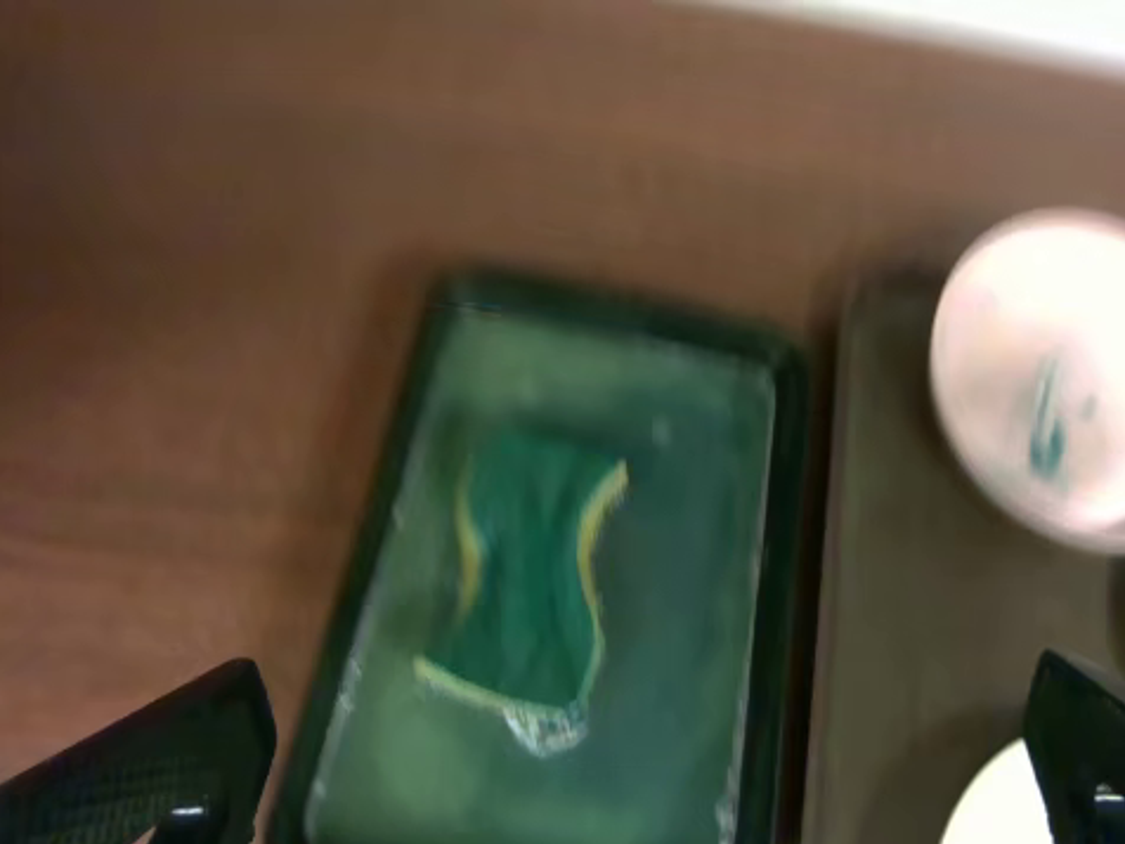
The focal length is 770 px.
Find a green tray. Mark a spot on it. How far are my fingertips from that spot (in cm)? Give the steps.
Where the fingertips would meet: at (646, 698), depth: about 9.5 cm
Green tray: at (407, 474), depth: about 36.4 cm
Forward = object depth - fingertip depth = 36.4 - 9.5 = 26.9 cm
Right of the fingertips: about -11.6 cm
Down from the fingertips: about -1.1 cm
Straight-line distance = sqrt(forward^2 + right^2 + down^2) = sqrt(26.9^2 + (-11.6)^2 + (-1.1)^2) = 29.3 cm
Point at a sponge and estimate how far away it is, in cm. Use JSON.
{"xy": [528, 568], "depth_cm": 33.1}
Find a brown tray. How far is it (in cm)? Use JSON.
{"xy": [866, 589], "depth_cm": 38.4}
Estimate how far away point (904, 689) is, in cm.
36.7
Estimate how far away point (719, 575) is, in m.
0.372
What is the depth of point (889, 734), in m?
0.358
